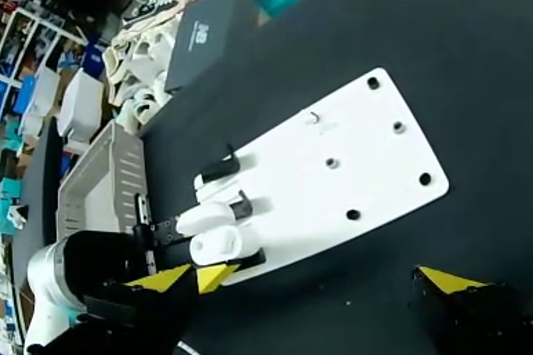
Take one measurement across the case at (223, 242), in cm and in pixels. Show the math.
Physical span ≈ 2.5 cm
Edge pixels: (219, 226), (229, 261)
Apparent span = √((229 − 219)² + (261 − 226)²) = 36 px
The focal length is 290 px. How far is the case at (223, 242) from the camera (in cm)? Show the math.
Distance = focal length × physical span ÷ apparent span = 290 × 2.5 ÷ 36 = 20.1 cm
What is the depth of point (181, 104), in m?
0.474
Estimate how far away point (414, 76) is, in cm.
30.2
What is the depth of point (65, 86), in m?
1.874
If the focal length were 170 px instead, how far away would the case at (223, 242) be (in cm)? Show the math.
Distance = focal length × physical span ÷ apparent span = 170 × 2.5 ÷ 36 = 11.8 cm
